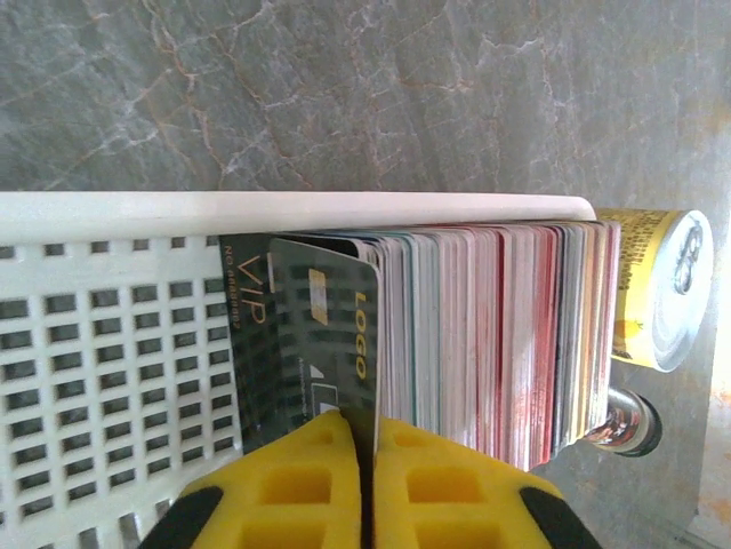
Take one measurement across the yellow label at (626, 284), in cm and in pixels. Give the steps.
True span ≈ 6.7 cm
Edge pixels: (615, 355), (638, 209)
Apparent span = √((638 - 615)² + (355 - 209)²) = 148 px
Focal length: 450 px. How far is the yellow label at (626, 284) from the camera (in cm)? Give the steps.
Distance from the camera = focal length × true span / apparent span = 450 × 6.7 / 148 = 20.4 cm
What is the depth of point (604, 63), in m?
0.249
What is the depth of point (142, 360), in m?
0.122
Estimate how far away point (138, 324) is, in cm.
12.1
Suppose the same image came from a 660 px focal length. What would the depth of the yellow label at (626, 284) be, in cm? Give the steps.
Distance from the camera = focal length × true span / apparent span = 660 × 6.7 / 148 = 29.9 cm
